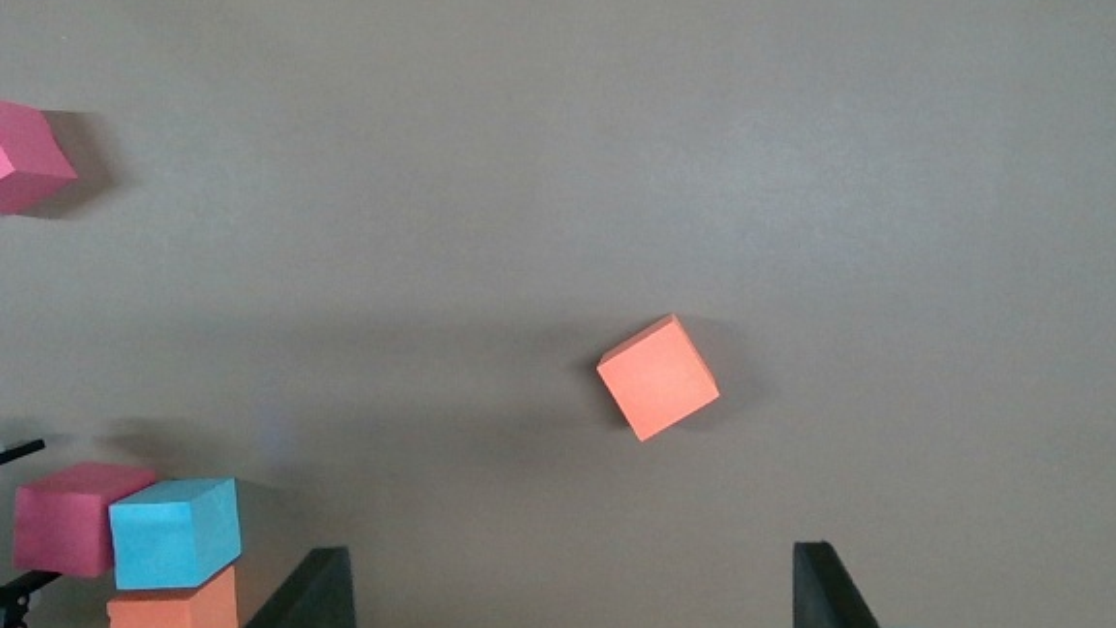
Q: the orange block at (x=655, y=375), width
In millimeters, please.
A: 64 millimeters
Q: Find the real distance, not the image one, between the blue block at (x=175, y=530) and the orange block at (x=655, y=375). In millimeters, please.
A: 354 millimeters
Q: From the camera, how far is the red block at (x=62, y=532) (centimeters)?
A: 52.0 centimeters
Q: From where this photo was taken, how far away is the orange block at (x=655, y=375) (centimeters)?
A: 50.4 centimeters
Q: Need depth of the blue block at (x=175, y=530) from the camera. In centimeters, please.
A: 52.0 centimeters
